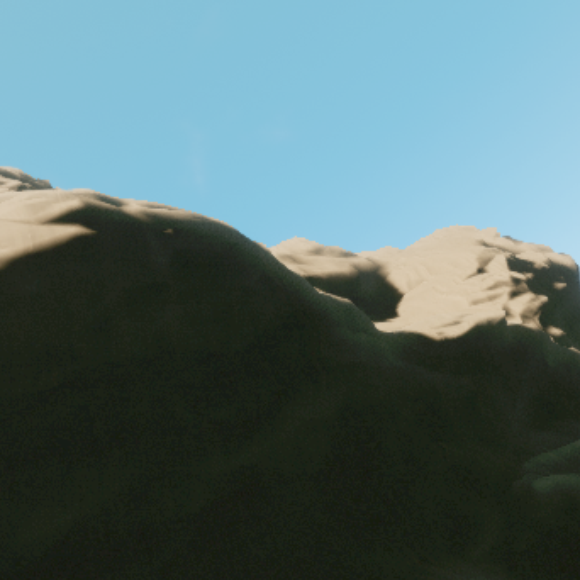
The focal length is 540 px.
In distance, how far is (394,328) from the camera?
55.6 m

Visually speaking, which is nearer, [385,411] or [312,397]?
[312,397]

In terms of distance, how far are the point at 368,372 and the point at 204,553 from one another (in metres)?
17.1

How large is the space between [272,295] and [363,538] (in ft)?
49.6

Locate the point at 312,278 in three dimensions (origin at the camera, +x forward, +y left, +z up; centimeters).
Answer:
(6595, -245, 133)

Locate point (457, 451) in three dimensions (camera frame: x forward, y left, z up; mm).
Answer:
(34125, -9917, -9801)

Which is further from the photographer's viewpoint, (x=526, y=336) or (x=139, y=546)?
(x=526, y=336)

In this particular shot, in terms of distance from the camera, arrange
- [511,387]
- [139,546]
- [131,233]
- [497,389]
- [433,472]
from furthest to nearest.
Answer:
[511,387] > [497,389] > [433,472] > [131,233] > [139,546]

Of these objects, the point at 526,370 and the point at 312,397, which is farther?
the point at 526,370

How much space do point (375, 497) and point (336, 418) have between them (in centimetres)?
510

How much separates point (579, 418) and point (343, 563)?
2857 cm

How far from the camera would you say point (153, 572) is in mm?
20248

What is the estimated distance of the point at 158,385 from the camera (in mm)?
26753

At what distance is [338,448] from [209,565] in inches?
448

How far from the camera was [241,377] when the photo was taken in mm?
28779

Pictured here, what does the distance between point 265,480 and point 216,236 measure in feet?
51.3

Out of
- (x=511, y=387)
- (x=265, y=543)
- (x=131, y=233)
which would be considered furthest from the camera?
(x=511, y=387)

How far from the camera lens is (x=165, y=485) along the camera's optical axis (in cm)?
2313

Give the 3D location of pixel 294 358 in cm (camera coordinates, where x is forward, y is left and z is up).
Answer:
(3191, -10, -401)

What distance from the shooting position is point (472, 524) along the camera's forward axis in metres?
29.6

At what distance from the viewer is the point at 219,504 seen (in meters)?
24.4

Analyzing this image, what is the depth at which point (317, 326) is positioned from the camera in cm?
3321

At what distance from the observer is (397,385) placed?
36767 mm
